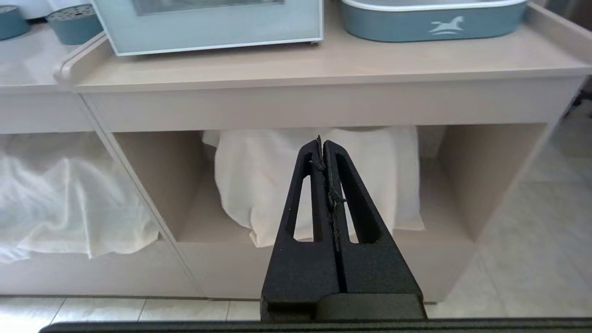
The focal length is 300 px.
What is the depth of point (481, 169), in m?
0.73
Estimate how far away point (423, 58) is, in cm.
49.2
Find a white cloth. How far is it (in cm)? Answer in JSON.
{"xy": [255, 151], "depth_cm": 72.0}
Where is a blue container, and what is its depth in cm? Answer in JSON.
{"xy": [379, 20], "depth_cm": 52.8}
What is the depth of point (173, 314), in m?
1.07
